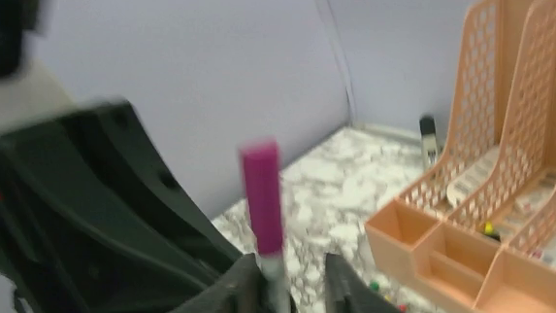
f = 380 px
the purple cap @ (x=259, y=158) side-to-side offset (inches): left: 0.3
